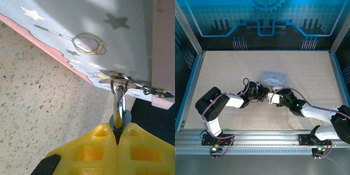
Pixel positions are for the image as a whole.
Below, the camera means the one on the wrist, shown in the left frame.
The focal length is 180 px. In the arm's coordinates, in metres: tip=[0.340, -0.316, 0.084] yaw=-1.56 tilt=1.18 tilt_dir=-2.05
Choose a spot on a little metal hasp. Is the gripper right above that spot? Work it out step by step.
Little metal hasp: pixel (120, 80)
Going straight down, the gripper lands at: (14, 85)
Error right in the picture ≈ 0.028 m
Error up in the picture ≈ 0.004 m
Picture right, in the arm's axes = (cos(yaw), sin(yaw)) = (cos(-1.56), sin(-1.56)) = (0.011, -1.000)
Picture up, in the arm's axes = (-sin(yaw), cos(yaw)) = (1.000, 0.011)
Move = error right × picture right + error up × picture up = 0.028 × (0.011, -1.000) + 0.004 × (1.000, 0.011) = (0.004, -0.028) m
Goal = tip + move = (0.340, -0.316) + (0.004, -0.028) = (0.344, -0.344) m
Distance to move = √(0.004² + (-0.028)²) = 0.028 m
Lined up (within 0.02 m)? 0.028 ≥ 0.02, so no
